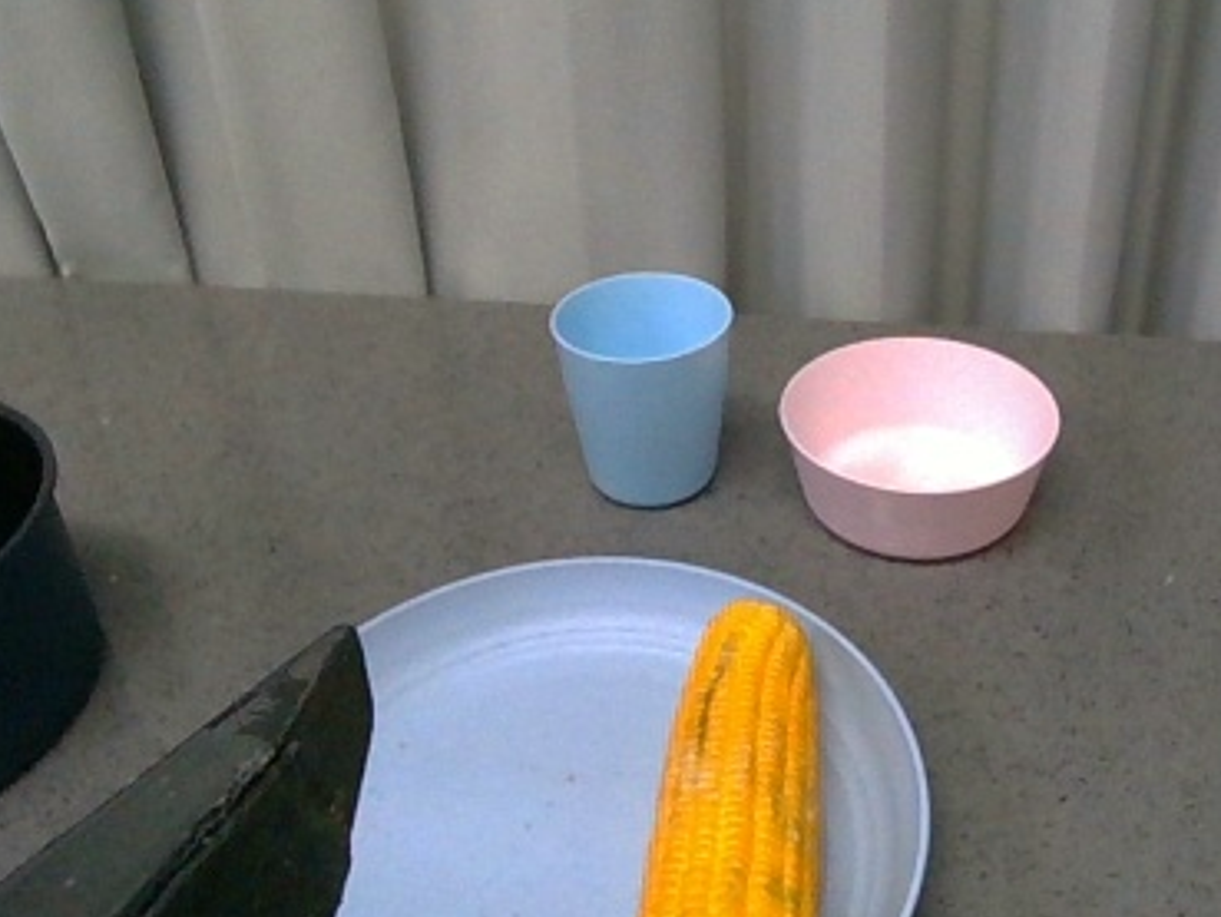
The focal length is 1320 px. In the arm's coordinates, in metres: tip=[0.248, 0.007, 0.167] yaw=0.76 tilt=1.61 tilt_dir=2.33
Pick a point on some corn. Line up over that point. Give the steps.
Corn: at (736, 832)
Where the gripper would land: below the image
Error right in the image ≈ -0.025 m
Error up in the image ≈ 0.186 m
Image right, in the arm's axes = (cos(yaw), sin(yaw)) = (cos(0.76), sin(0.76)) = (0.725, 0.689)
Image up, in the arm's axes = (-sin(yaw), cos(yaw)) = (-0.689, 0.725)
Move = error right × image right + error up × image up = -0.025 × (0.725, 0.689) + 0.186 × (-0.689, 0.725) = (-0.146, 0.118) m
Goal = tip + move = (0.248, 0.007) + (-0.146, 0.118) = (0.102, 0.125) m
Distance to move = √((-0.146)² + 0.118²) = 0.188 m
Lined up already (within 0.02 m)? 0.188 ≥ 0.02, so no
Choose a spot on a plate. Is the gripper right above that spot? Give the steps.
Plate: at (494, 782)
Where the gripper would land: below the image
Error right in the image ≈ -0.107 m
Error up in the image ≈ 0.243 m
Image right, in the arm's axes = (cos(yaw), sin(yaw)) = (cos(0.76), sin(0.76)) = (0.725, 0.689)
Image up, in the arm's axes = (-sin(yaw), cos(yaw)) = (-0.689, 0.725)
Move = error right × image right + error up × image up = -0.107 × (0.725, 0.689) + 0.243 × (-0.689, 0.725) = (-0.245, 0.102) m
Goal = tip + move = (0.248, 0.007) + (-0.245, 0.102) = (0.003, 0.109) m
Distance to move = √((-0.245)² + 0.102²) = 0.265 m
Lined up (within 0.02 m)? 0.265 ≥ 0.02, so no
